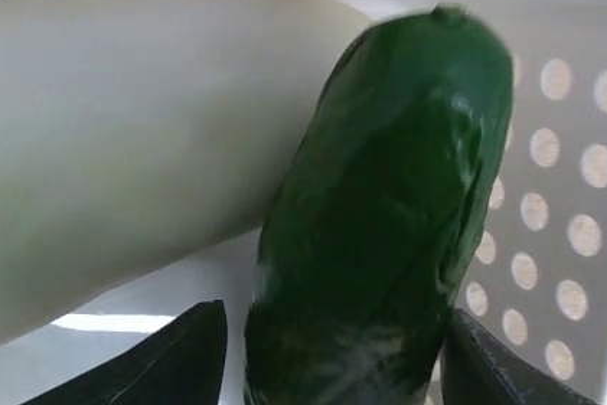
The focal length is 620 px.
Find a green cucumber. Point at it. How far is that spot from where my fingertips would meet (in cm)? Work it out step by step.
Where the fingertips would meet: pixel (331, 316), depth ≈ 14.8 cm
Green cucumber: pixel (378, 206), depth ≈ 9.2 cm
Ahead = object depth − fingertip depth = 9.2 − 14.8 = -5.6 cm
Right of the fingertips ≈ 1.0 cm
Down from the fingertips ≈ -2.5 cm
Total distance = √(ahead² + right² + down²) = √((-5.6)² + 1.0² + (-2.5)²) = 6.2 cm
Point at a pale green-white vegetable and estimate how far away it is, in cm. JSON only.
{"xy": [42, 139], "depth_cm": 10.0}
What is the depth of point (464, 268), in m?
0.106
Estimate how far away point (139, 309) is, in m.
0.165
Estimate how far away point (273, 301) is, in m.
0.106
